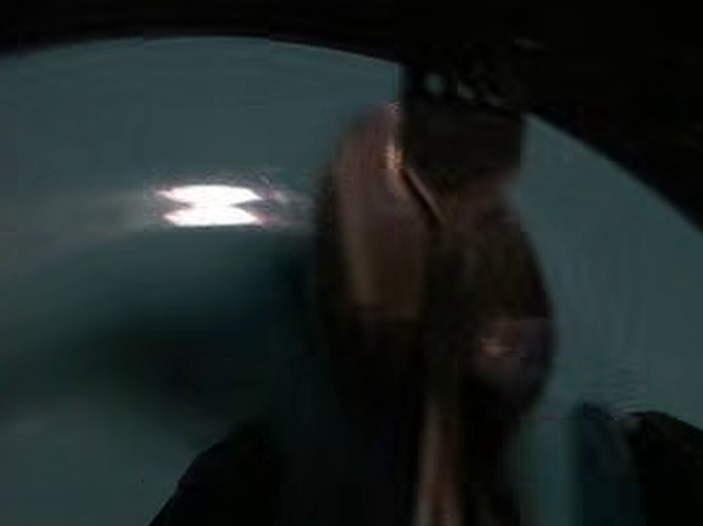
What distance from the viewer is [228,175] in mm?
134

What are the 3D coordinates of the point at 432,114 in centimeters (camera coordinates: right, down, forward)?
(1.3, -2.4, 12.9)

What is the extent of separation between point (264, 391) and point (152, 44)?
67 millimetres

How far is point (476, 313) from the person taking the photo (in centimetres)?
11.3

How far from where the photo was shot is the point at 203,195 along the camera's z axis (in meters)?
0.134

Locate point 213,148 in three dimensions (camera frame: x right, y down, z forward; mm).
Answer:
(-23, -19, 138)

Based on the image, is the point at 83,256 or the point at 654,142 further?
the point at 654,142

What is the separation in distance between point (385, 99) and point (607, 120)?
7.3 centimetres

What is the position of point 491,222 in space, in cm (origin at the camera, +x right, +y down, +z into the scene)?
(2.2, -0.6, 12.2)

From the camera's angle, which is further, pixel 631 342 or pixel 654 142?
pixel 654 142

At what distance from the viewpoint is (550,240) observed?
0.463 feet

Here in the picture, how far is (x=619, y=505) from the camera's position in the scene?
0.106m

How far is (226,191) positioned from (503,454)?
61 millimetres

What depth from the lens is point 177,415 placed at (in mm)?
119

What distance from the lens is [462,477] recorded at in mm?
99

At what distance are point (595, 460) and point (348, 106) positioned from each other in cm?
6.6

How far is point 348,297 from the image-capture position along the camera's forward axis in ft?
0.390

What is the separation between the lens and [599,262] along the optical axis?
0.453ft

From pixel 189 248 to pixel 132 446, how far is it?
32mm
